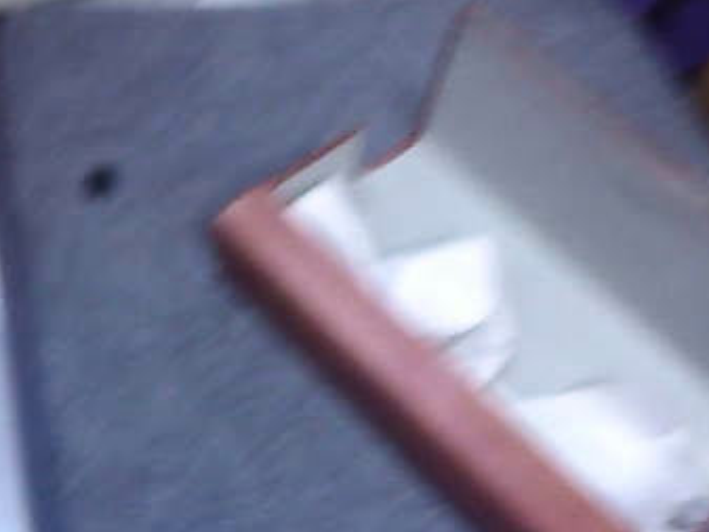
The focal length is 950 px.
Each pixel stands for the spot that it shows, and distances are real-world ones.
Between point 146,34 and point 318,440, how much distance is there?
179 mm

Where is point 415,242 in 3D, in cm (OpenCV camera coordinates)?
(2.1, -0.8, 32.4)

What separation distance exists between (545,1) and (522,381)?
197 millimetres

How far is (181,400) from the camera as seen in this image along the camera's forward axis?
11.11 inches

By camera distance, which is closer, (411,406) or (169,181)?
(411,406)

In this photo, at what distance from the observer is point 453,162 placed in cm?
33.9

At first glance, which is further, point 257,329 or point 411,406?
point 257,329

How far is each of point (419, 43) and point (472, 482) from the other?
201 mm

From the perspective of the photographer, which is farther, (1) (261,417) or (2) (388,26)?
(2) (388,26)

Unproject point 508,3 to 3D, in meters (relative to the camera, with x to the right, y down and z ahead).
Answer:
(0.065, -0.111, 0.415)

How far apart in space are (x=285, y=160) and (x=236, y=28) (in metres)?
0.07

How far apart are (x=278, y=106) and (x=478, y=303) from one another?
0.12m

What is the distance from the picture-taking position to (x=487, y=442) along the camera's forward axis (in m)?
0.25

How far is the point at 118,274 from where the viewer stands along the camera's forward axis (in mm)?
303

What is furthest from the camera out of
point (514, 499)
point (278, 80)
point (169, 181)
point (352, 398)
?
point (278, 80)

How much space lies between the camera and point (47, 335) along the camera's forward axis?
0.937 feet

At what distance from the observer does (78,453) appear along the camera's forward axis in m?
0.27

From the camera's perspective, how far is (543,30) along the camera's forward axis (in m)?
0.41

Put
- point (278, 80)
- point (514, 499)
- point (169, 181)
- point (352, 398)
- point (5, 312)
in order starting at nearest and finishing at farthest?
point (514, 499), point (352, 398), point (5, 312), point (169, 181), point (278, 80)

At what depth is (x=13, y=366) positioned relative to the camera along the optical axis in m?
0.29

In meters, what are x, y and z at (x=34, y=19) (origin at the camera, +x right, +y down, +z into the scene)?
(-0.120, -0.092, 0.365)

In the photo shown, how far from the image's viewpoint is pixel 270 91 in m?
0.36

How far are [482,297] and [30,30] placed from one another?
19.8 cm
